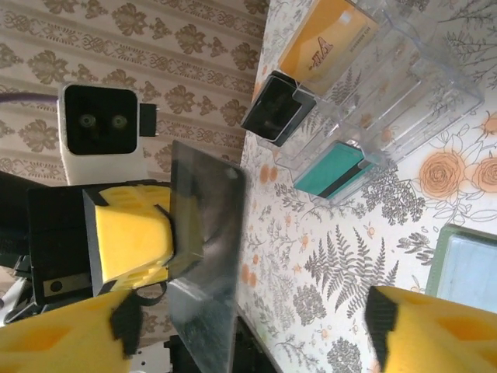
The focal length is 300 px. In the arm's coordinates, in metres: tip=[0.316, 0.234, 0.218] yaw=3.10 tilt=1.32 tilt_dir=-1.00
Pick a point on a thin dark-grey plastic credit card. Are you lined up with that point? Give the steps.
Thin dark-grey plastic credit card: pixel (203, 225)
Going straight down, the gripper lands at: (254, 301)
Error right in the image ≈ -0.007 m
Error up in the image ≈ 0.026 m
Image right, in the arm's axes = (cos(yaw), sin(yaw)) = (cos(3.10), sin(3.10)) = (-0.999, 0.042)
Image up, in the arm's axes = (-sin(yaw), cos(yaw)) = (-0.042, -0.999)
Move = error right × image right + error up × image up = -0.007 × (-0.999, 0.042) + 0.026 × (-0.042, -0.999) = (0.006, -0.026) m
Target = tip + move = (0.316, 0.234) + (0.006, -0.026) = (0.322, 0.208) m
Length of the move = √(0.006² + (-0.026)²) = 0.027 m
Lined up (within 0.02 m)? 0.027 ≥ 0.02, so no
